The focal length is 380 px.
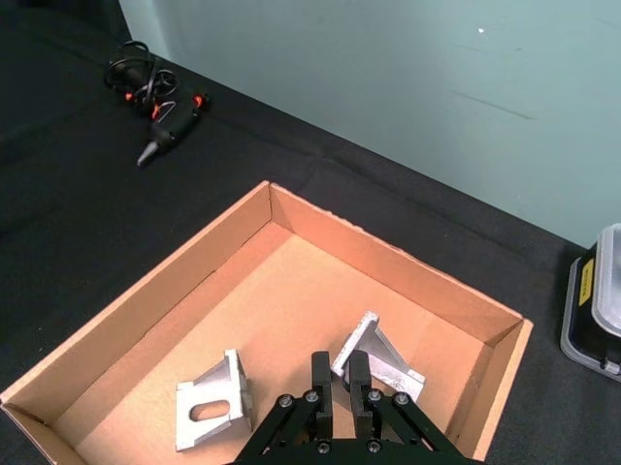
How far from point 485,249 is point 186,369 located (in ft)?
0.79

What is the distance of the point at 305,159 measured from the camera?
14.53 inches

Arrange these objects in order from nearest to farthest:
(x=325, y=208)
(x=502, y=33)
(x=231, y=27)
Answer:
(x=325, y=208) → (x=502, y=33) → (x=231, y=27)

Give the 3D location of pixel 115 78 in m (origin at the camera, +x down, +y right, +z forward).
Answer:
(-0.161, -0.201, 0.394)

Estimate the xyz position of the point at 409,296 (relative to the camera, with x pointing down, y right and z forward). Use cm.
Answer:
(4.5, 7.1, 26.9)

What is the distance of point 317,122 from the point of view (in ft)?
2.59

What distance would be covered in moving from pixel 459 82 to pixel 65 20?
1.931 ft

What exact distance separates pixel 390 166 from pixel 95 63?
0.39 meters

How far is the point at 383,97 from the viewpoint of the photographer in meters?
0.65

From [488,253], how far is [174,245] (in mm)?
249

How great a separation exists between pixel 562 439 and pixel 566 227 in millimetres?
474

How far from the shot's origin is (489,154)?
1.964ft

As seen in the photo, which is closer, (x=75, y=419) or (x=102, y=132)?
(x=75, y=419)

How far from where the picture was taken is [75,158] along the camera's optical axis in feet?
1.18

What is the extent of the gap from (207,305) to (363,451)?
178mm

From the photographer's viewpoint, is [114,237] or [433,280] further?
[114,237]

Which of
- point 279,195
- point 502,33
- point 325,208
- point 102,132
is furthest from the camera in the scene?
point 502,33

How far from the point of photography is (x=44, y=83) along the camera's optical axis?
0.44 meters

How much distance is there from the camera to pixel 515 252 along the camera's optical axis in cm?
30.6

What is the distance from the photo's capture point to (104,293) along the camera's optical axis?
26.6cm

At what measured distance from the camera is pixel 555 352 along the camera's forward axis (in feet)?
0.83

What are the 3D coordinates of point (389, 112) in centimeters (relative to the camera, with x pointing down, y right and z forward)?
(-21.1, 13.9, 66.5)

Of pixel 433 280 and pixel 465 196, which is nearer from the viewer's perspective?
pixel 433 280
